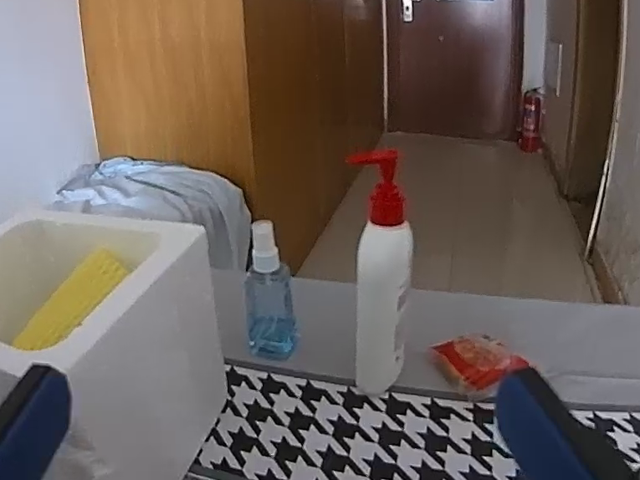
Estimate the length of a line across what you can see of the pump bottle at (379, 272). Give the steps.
Actual size ≈ 4.3 cm
Opposite edges: (355, 273), (412, 271)
Size in the image = √((412 − 355)² + (273 − 271)²) = 57 px
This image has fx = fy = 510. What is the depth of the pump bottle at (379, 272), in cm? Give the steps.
Distance from the camera = focal length × actual size ÷ size in the image = 510 × 4.3 ÷ 57 = 38.5 cm
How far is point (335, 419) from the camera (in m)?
0.380
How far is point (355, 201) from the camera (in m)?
2.661
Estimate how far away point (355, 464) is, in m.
0.338
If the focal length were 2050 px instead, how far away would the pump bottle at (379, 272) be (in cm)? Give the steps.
Distance from the camera = focal length × actual size ÷ size in the image = 2050 × 4.3 ÷ 57 = 154.6 cm
